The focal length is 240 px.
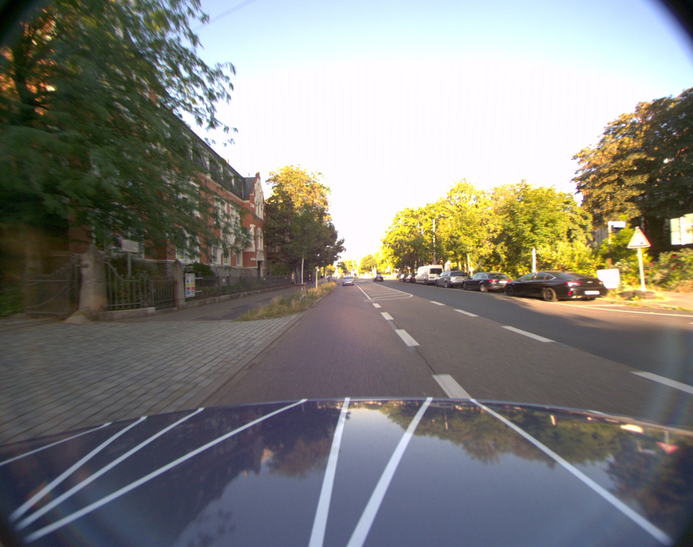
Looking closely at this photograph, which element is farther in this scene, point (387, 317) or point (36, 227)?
point (36, 227)

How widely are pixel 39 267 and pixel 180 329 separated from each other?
682 centimetres

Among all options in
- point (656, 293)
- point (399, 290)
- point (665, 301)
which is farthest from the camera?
point (399, 290)

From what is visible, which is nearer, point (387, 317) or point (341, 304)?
point (387, 317)

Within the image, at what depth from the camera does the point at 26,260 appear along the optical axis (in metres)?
8.67

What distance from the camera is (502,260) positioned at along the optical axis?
28698 mm

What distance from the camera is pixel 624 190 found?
22271mm

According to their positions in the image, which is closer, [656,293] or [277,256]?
[656,293]

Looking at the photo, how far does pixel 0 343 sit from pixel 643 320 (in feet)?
52.5

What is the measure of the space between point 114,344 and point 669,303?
17.3 meters

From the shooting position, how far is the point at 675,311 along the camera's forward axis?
7.68m

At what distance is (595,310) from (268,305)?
13.6 metres

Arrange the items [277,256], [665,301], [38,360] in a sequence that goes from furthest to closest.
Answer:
[277,256], [665,301], [38,360]

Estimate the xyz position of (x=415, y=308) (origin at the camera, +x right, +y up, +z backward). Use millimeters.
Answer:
(2653, -1274, -9589)

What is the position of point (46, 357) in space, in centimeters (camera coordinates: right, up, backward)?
(-581, -157, -470)

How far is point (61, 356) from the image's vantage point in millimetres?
4810

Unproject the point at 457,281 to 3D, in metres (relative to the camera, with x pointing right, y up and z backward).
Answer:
(10.12, -0.48, -22.40)

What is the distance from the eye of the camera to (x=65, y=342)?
18.4 feet

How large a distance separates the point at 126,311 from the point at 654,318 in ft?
52.6

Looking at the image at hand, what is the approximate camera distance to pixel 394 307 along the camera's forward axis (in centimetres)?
1001

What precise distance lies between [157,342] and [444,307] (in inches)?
368

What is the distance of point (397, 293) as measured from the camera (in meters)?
16.6

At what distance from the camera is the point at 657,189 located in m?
22.4
